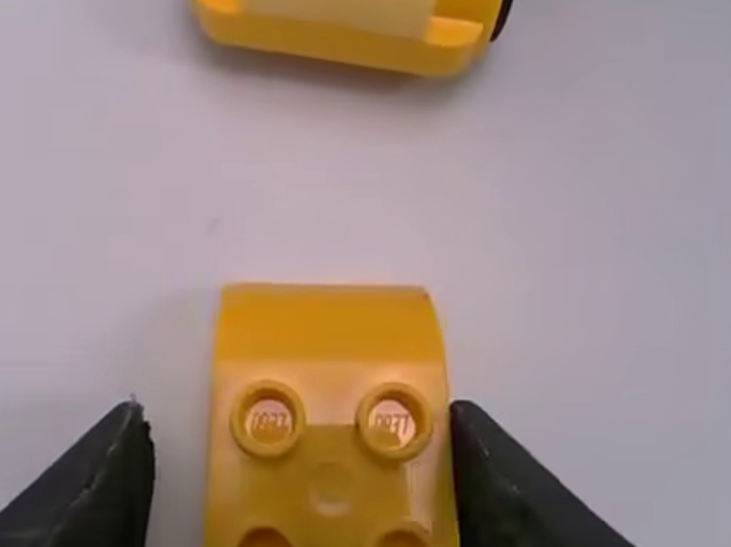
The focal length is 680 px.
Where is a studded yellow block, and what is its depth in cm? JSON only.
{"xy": [331, 508], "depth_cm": 8.2}
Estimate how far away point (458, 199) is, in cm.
12.6
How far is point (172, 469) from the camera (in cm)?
10.6
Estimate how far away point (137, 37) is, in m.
0.141
